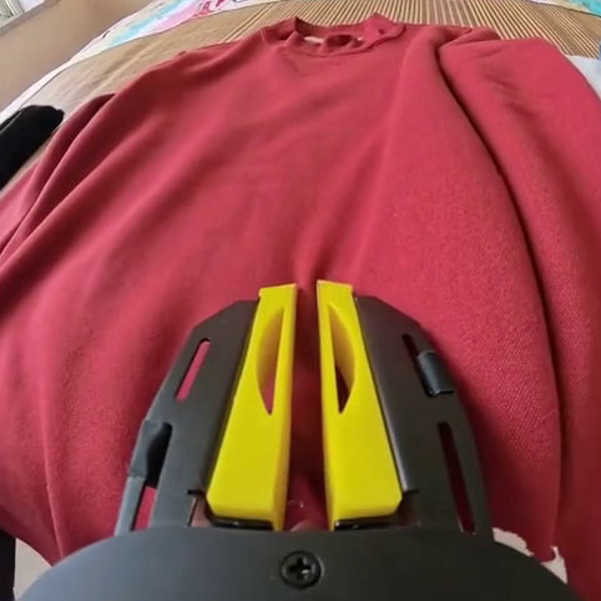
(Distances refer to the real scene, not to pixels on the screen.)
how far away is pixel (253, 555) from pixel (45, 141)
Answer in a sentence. Taking depth into account, pixel (45, 141) and pixel (253, 555) are 28.1 inches apart.
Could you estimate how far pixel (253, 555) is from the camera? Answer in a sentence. The camera's distance to pixel (253, 555) comes out to 1.8 inches.
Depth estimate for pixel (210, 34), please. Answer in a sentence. Pixel (210, 34) has a depth from the camera of 24.5 inches.
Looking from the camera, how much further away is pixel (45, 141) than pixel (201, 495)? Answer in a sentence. The additional distance from the camera to pixel (45, 141), beyond pixel (201, 495), is 17.0 inches.
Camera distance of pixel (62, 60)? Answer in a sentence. Relative to the camera, pixel (62, 60) sits at a depth of 53.4 inches.
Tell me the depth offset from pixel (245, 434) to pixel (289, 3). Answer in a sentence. Pixel (289, 3) is farther from the camera than pixel (245, 434) by 23.3 inches.
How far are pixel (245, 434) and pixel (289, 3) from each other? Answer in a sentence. Taking depth into account, pixel (245, 434) and pixel (289, 3) are 37.5 inches apart.
